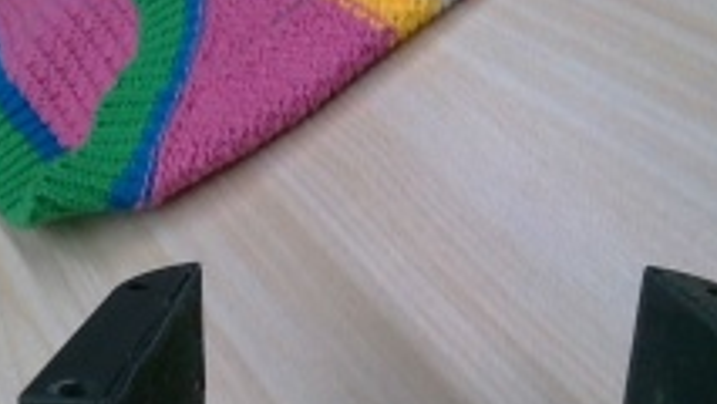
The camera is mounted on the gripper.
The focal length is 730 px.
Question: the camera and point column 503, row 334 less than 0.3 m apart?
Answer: Yes.

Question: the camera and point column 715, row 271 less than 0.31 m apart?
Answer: Yes.

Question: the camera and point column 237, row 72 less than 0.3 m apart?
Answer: Yes.

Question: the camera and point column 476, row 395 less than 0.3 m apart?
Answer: Yes.

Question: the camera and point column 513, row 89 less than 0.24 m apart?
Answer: Yes.

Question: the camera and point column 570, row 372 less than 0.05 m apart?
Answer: No.

